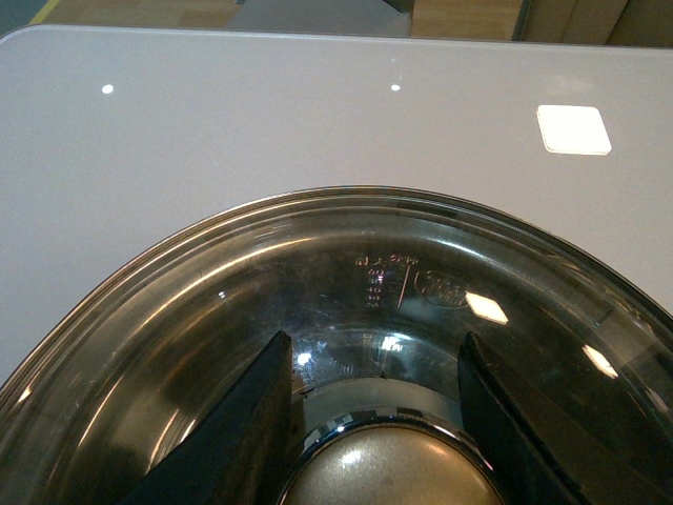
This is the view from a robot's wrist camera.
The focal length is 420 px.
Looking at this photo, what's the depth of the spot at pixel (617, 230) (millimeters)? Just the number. 341
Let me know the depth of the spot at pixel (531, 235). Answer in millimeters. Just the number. 171
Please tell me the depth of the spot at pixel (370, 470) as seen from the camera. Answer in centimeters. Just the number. 7.4
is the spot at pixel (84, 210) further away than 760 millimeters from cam nope
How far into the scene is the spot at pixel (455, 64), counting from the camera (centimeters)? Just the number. 46.1
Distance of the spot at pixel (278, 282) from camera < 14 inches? yep
